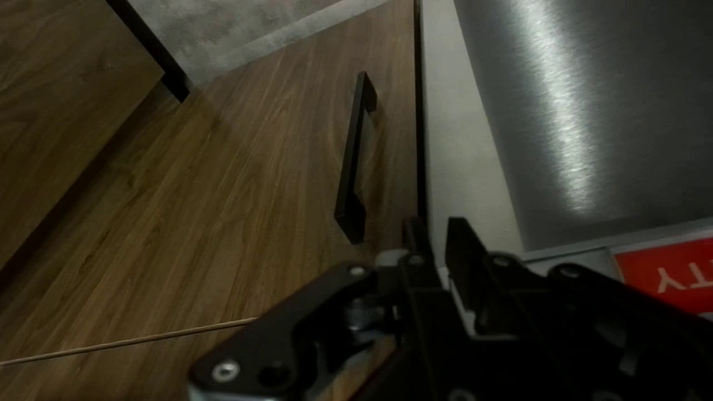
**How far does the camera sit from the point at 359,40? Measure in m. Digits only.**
0.622

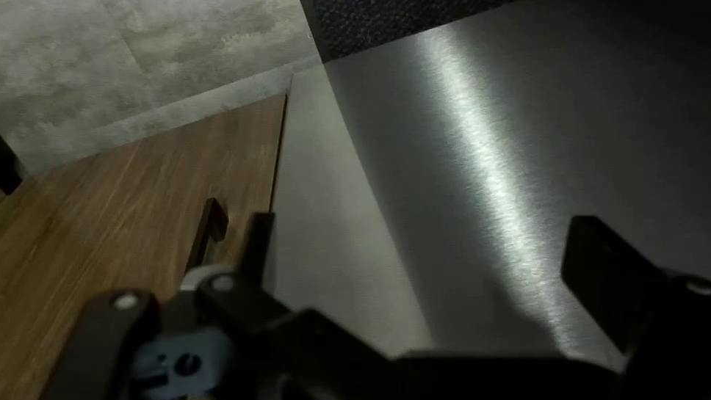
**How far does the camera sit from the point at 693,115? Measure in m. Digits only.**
0.442

